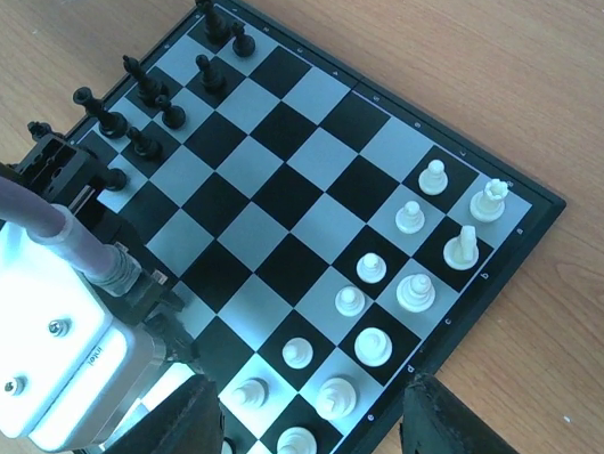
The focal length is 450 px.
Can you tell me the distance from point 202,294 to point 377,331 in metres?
0.102

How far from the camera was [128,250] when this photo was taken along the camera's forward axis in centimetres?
18.7

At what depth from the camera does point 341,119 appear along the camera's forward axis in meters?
0.280

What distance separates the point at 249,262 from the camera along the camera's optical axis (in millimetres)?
260

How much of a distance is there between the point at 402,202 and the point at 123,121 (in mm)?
192

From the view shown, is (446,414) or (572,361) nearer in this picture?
(446,414)

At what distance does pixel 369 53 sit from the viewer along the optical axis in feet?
1.021

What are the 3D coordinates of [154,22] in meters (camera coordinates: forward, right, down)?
(0.355, -0.116, -0.161)

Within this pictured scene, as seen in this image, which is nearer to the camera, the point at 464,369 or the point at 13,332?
the point at 13,332

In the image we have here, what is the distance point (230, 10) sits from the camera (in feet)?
1.062

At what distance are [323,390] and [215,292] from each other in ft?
0.270

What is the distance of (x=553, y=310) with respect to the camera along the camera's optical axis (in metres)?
0.238

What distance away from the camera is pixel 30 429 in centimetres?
12.6

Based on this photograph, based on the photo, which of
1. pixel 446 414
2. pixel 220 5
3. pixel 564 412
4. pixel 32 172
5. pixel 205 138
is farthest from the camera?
pixel 220 5

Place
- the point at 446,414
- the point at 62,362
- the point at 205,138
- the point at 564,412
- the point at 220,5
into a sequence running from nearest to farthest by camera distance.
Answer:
1. the point at 446,414
2. the point at 62,362
3. the point at 564,412
4. the point at 205,138
5. the point at 220,5

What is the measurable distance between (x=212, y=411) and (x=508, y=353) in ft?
0.652

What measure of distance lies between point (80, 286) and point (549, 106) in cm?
27.8

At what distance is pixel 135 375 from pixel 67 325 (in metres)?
0.026

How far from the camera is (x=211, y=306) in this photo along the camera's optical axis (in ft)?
0.838

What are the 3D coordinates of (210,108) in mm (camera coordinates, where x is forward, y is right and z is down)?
(299, -61, -78)

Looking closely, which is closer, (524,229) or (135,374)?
(135,374)

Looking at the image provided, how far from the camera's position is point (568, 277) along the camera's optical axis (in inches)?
9.55

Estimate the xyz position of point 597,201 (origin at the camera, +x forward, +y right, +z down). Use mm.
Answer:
(253, 170, -15)
